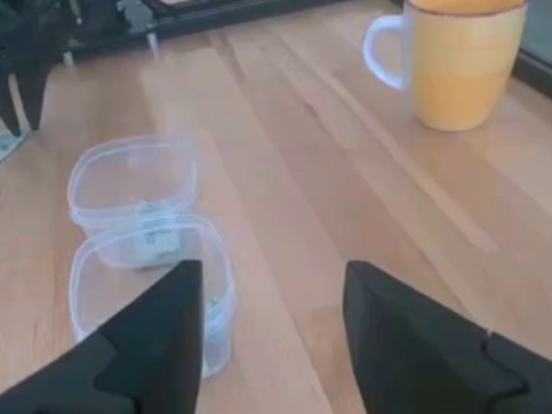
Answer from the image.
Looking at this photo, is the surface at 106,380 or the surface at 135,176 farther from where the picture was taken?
The surface at 135,176
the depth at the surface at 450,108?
About 46.2 cm
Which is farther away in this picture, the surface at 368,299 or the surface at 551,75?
The surface at 551,75
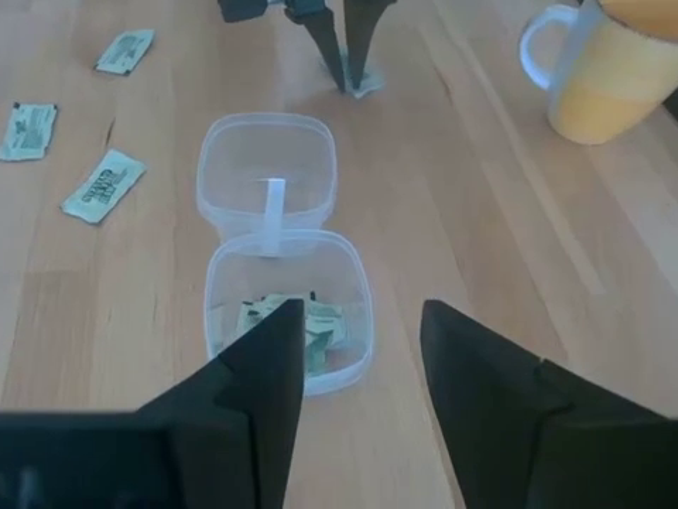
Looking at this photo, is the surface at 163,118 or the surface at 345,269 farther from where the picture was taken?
The surface at 163,118
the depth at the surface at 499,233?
About 33.7 cm
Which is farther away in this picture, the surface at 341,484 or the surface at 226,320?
The surface at 226,320
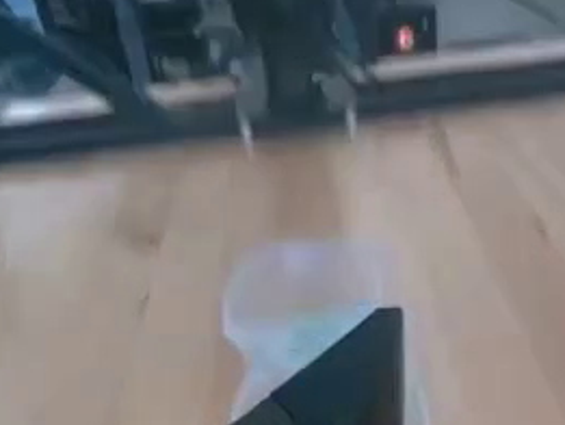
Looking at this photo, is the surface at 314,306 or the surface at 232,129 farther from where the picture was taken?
The surface at 232,129
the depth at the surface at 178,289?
About 52.2 cm
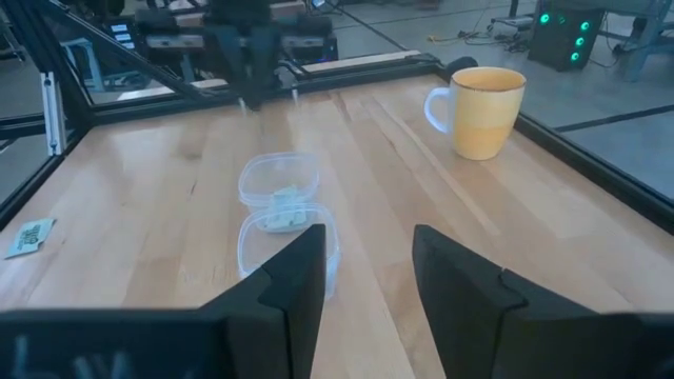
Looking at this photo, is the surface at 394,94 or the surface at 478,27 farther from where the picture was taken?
The surface at 478,27
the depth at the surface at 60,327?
About 3.3 cm
